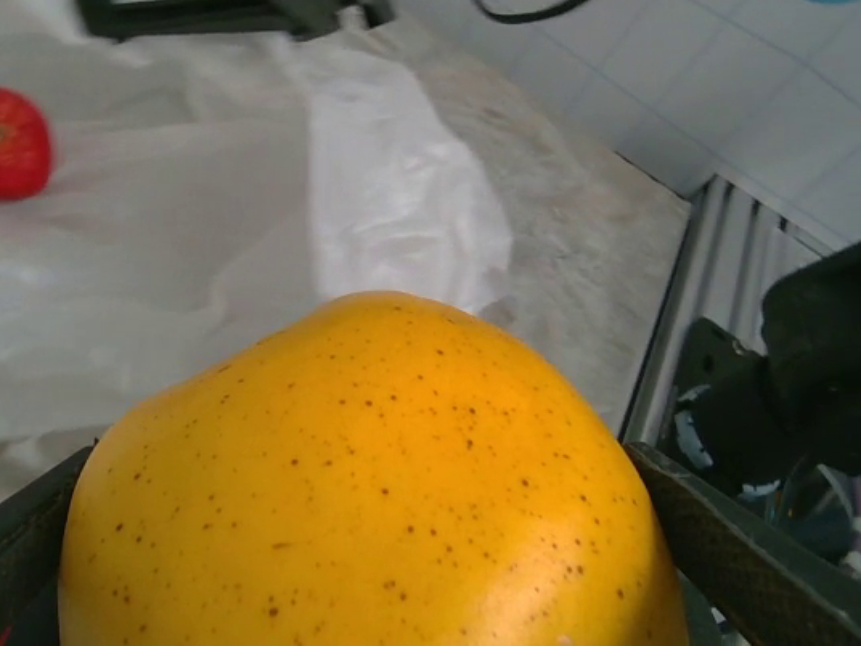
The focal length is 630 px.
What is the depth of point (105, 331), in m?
0.315
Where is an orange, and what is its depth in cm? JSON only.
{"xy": [373, 492], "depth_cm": 6.5}
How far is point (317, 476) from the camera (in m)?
0.067
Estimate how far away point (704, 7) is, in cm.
53.5
